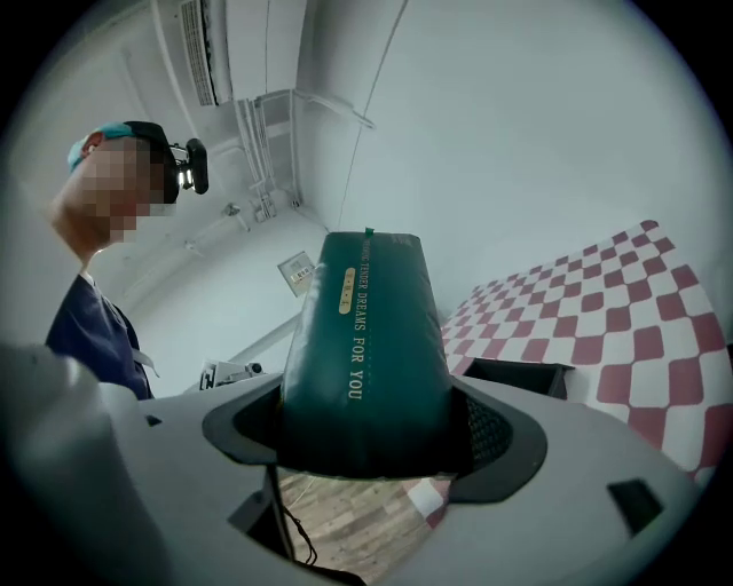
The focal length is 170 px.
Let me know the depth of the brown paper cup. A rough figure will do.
This photo doesn't show any brown paper cup.
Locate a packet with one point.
(360, 333)
